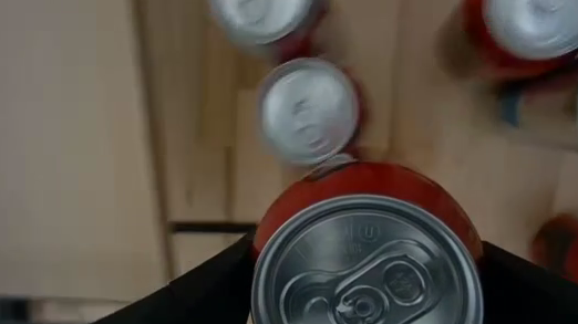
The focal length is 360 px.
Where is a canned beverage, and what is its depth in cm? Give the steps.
Pixel: (367, 292)
Edge pixels: (255, 276), (476, 276)
Size in the image = 476 - 255 = 221 px
True size ≈ 5.0 cm
Distance = focal length * true size / size in the image = 360 * 5.0 / 221 = 8.1 cm
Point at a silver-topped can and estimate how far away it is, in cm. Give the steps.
Pixel: (310, 101)
Edge pixels: (310, 59), (310, 164)
Size in the image = 164 - 59 = 105 px
True size ≈ 5.4 cm
Distance = focal length * true size / size in the image = 360 * 5.4 / 105 = 18.5 cm
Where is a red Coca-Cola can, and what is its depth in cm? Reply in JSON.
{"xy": [529, 32], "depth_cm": 16.4}
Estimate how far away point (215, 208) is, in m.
0.334
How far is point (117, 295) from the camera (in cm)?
19.3
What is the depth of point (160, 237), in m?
0.186
